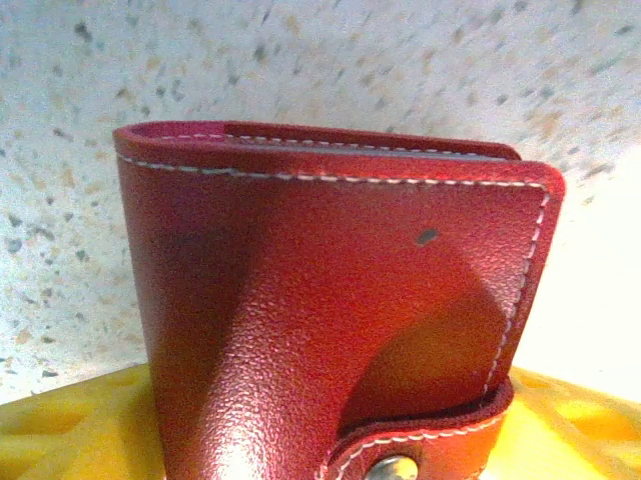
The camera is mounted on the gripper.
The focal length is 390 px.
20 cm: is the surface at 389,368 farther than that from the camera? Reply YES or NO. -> NO
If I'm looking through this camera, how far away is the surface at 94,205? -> 9 cm
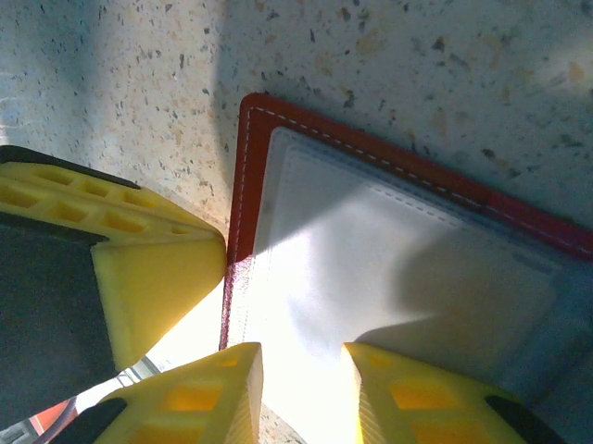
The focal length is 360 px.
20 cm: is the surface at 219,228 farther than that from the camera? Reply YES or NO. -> NO
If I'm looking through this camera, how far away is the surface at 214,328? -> 15 cm
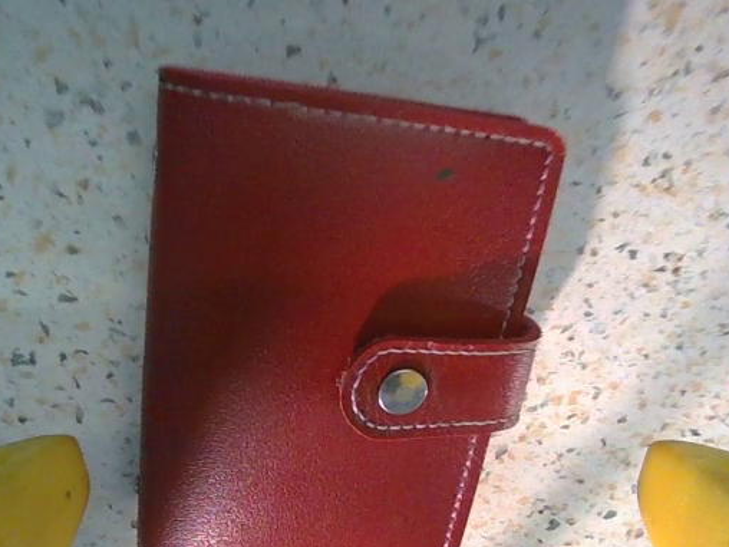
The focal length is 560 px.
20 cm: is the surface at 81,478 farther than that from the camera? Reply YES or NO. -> NO
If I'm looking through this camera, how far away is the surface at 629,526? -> 16 cm
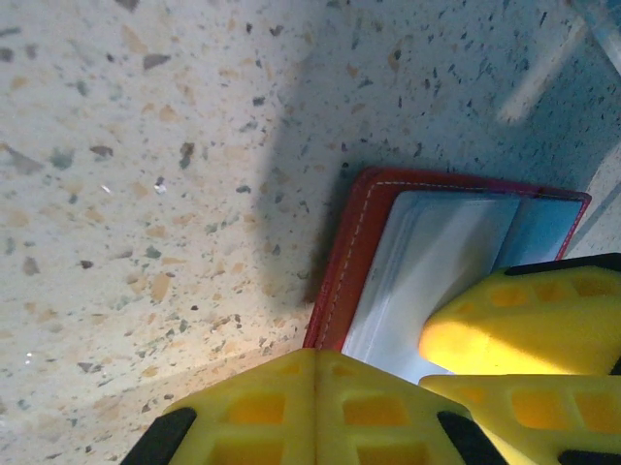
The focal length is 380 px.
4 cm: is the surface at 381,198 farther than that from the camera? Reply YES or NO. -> YES
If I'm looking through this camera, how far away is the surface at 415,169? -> 10 cm
